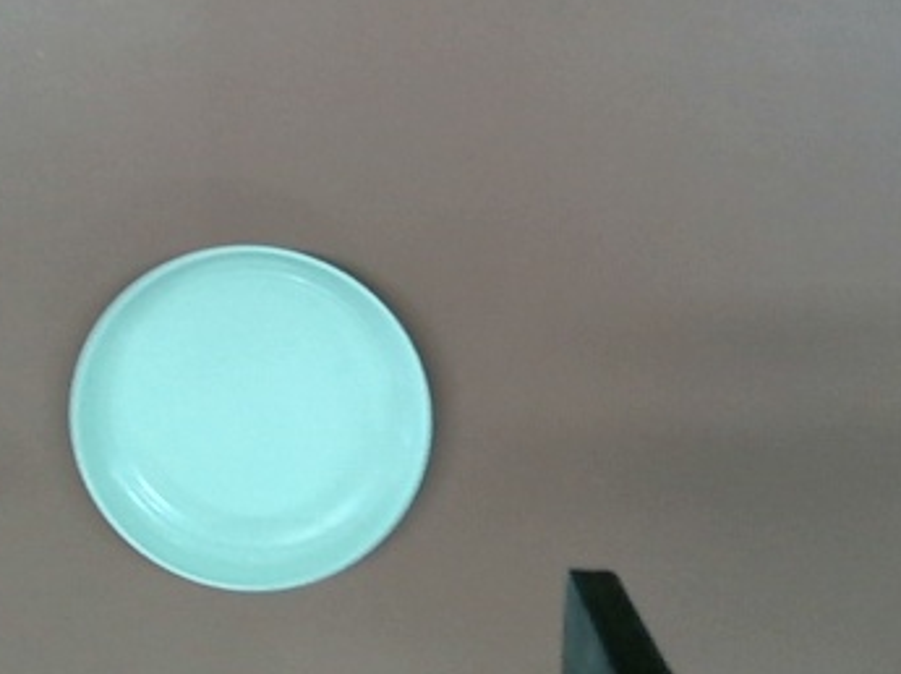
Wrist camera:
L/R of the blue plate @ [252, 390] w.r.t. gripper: left
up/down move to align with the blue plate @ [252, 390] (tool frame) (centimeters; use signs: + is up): -8.3
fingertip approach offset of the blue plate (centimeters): 40.7
